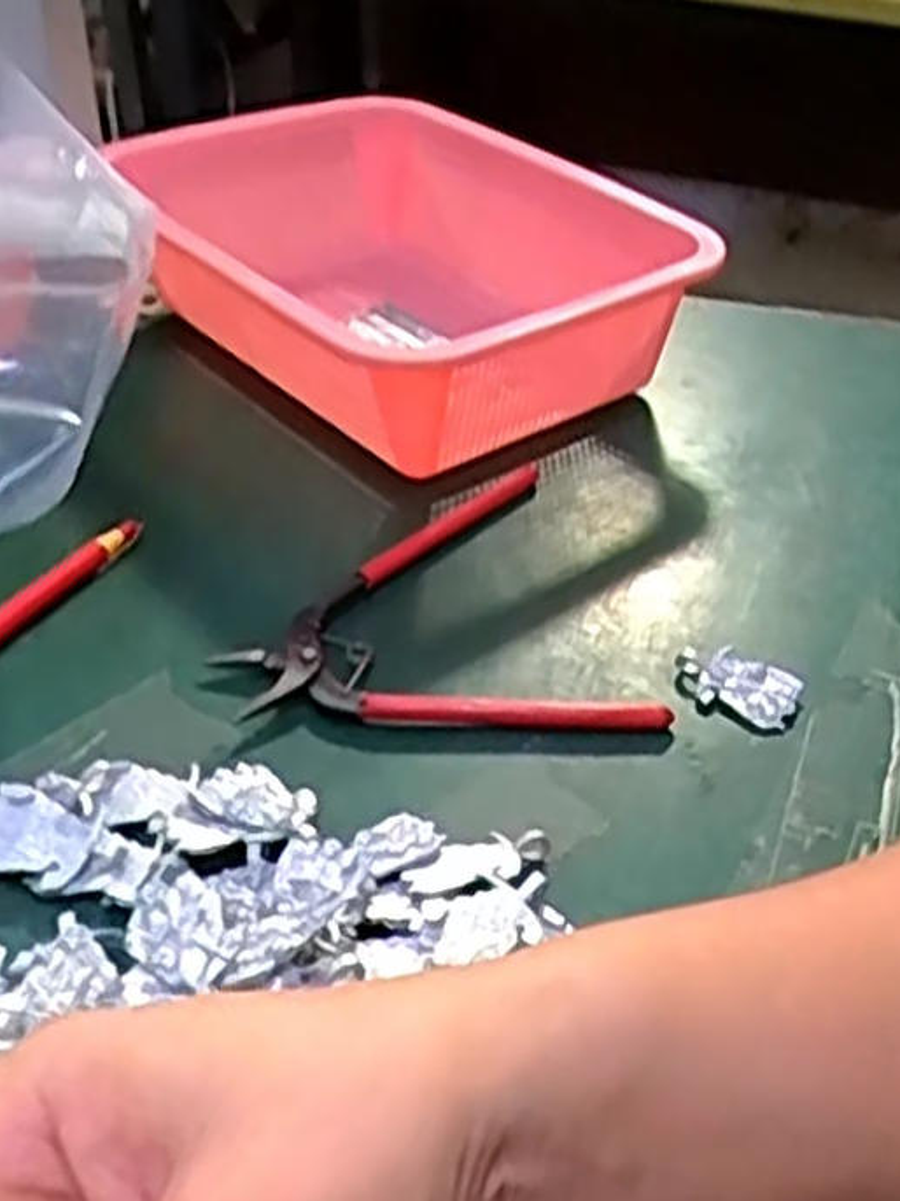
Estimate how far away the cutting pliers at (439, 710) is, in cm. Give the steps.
Edges: (238, 716), (674, 716)
Real span across the line of sight: about 16.0 cm
Span in pixels = 674 - 238 = 436 px
Focal length: about 1310 px
Distance from the camera = focal length * real span / span in pixels = 1310 * 16.0 / 436 = 48.1 cm
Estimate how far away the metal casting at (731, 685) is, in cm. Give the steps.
Edges: (674, 664), (800, 707)
Real span across the line of sight: about 4.6 cm
Span in pixels = sqrt((800 - 674)^2 + (707 - 664)^2) = 133 px
Distance from the camera = focal length * real span / span in pixels = 1310 * 4.6 / 133 = 45.3 cm
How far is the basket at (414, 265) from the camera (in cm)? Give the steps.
Edges: (111, 144), (638, 390)
Real span across the line of sight: about 27.0 cm
Span in pixels = sqrt((638 - 111)^2 + (390 - 144)^2) = 582 px
Distance from the camera = focal length * real span / span in pixels = 1310 * 27.0 / 582 = 60.8 cm
